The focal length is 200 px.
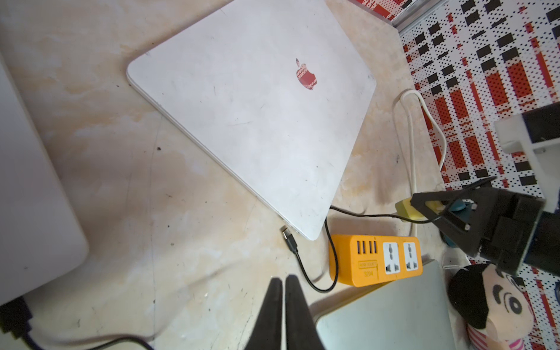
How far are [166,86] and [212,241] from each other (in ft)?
0.393

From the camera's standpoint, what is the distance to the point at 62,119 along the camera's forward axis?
0.127 m

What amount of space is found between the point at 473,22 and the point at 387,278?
0.592 meters

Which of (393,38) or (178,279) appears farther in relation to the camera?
(393,38)

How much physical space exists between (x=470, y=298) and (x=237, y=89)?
486 millimetres

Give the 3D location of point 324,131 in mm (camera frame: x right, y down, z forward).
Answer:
(55, -51, 248)

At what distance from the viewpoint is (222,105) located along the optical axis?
0.178 meters

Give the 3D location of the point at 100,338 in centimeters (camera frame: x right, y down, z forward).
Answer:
(-10.6, 9.0, 11.9)

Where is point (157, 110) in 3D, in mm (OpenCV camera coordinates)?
(-97, -48, 159)

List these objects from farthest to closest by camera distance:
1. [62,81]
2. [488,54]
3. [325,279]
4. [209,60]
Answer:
1. [488,54]
2. [325,279]
3. [209,60]
4. [62,81]

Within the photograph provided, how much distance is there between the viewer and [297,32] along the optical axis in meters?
0.257

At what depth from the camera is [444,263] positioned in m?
0.393

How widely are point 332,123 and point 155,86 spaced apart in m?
0.195

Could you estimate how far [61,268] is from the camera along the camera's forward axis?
0.107 m

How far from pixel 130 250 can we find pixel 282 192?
0.124 meters

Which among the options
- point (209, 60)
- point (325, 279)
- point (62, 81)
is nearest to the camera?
point (62, 81)

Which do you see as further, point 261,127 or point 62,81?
point 261,127

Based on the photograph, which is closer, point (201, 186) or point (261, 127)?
point (201, 186)

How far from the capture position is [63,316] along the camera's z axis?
11.3 centimetres

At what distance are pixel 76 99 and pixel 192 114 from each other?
70mm

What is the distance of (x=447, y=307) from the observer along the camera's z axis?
338mm

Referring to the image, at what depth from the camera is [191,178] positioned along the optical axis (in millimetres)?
164

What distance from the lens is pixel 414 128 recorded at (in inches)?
17.58
